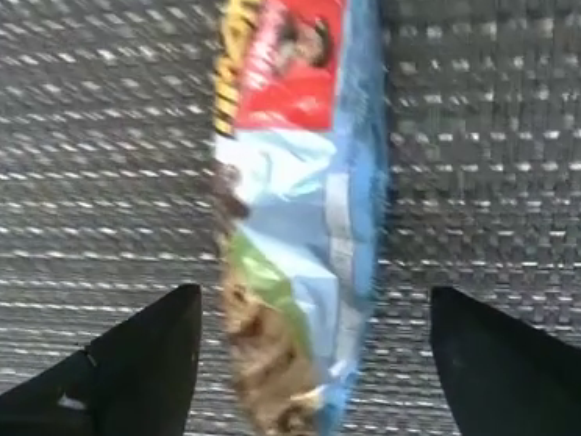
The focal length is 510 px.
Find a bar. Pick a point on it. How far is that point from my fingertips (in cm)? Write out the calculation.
Where the fingertips would meet: at (316, 307), depth ~ 11.0 cm
Bar: at (289, 199), depth ~ 9.9 cm
Forward = object depth - fingertip depth = 9.9 - 11.0 = -1.1 cm
Right of the fingertips ~ -0.6 cm
Down from the fingertips ~ -2.3 cm
Straight-line distance = sqrt(forward**2 + right**2 + down**2) = sqrt((-1.1)**2 + (-0.6)**2 + (-2.3)**2) = 2.6 cm
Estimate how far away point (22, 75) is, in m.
0.12
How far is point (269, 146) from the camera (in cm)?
9.7
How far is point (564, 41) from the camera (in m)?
0.10
